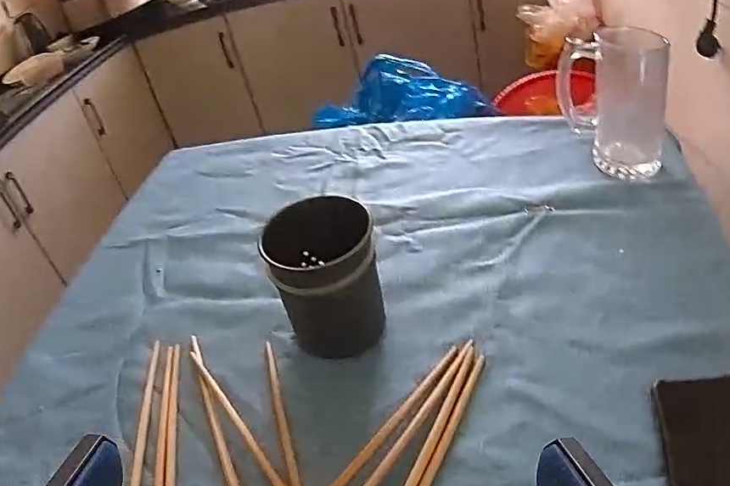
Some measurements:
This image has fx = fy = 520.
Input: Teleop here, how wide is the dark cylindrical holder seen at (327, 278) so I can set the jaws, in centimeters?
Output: 7.3 centimeters.
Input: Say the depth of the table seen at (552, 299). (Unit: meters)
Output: 0.397 meters.
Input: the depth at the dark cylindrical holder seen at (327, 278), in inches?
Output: 13.6 inches.
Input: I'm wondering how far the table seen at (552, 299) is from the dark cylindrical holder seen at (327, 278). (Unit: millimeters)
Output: 191 millimeters.
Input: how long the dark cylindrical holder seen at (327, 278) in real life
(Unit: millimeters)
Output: 124 millimeters.
